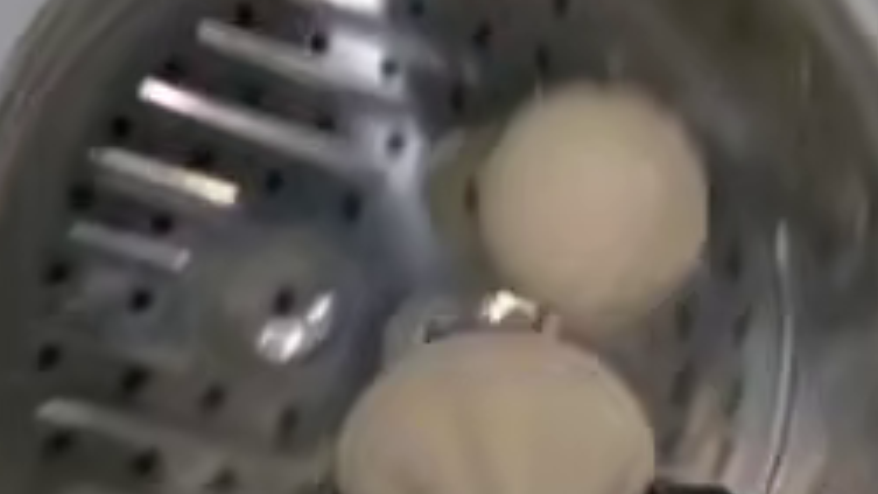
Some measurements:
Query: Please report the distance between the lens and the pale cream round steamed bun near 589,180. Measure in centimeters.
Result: about 35.9 centimeters
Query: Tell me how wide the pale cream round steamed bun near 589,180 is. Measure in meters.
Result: about 0.074 meters
